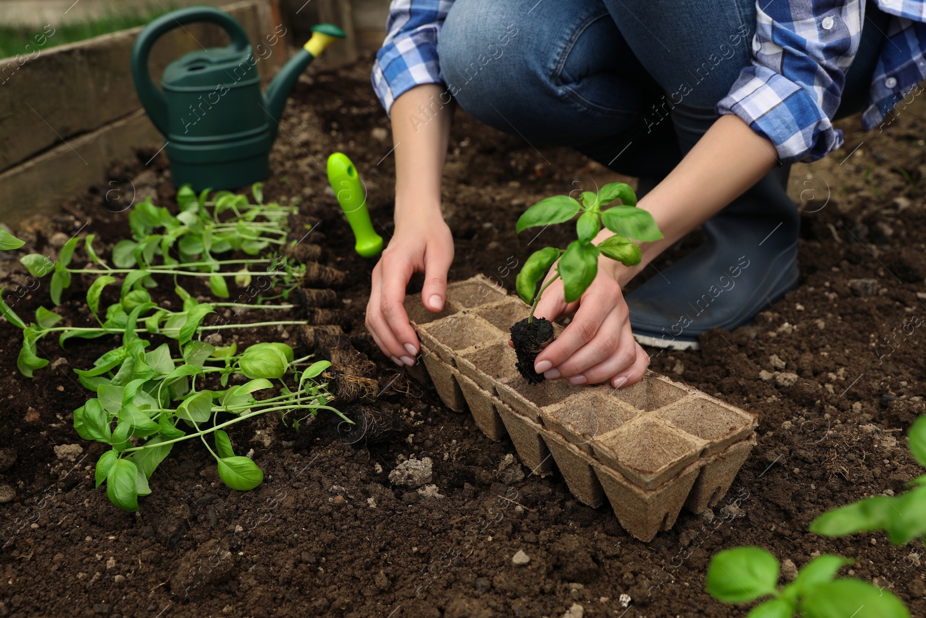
Does the camera see the rubber boot at (721, 261) at a greater distance than the biodegradable seedling tray?
Answer:
yep
Does the camera see the green garden trowel at a greater distance than the shirt cuff at (782, 115)?
Answer:
yep
Does the camera see point (28, 180) at a greater distance than the peat pot cell at (647, 450)?
Answer:
yep
Does the camera see point (410, 104) at a greater distance than point (3, 150)?
Answer:
nope
Give the depth of point (745, 171) relative to the camera. (Unit: cm) Just the number.
Answer:
77.1
What's the length of the vector from the rubber boot at (721, 261) to the biodegradable seedling tray at (583, 423), in cm? Just the number.
Answer:
29.4
how far between the peat pot cell at (647, 450) and point (28, 180)
(Unit: cm) Just the number.
Answer:
82.8
